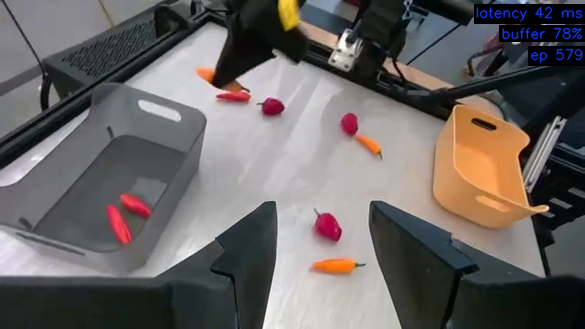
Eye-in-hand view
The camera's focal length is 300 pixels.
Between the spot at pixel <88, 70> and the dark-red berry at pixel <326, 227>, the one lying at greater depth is the spot at pixel <88, 70>.
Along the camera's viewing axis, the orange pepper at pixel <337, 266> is 36 cm out.
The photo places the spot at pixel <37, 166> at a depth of 30 cm.
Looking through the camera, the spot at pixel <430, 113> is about 64 cm away.
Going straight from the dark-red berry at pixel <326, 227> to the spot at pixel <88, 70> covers 90 cm.
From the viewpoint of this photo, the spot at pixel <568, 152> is 66 cm away.
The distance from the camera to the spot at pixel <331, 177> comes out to 46 cm.
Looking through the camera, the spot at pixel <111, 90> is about 36 cm away.
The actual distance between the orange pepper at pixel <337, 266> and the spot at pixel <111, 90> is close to 35 cm.
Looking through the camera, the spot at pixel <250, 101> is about 53 cm away.
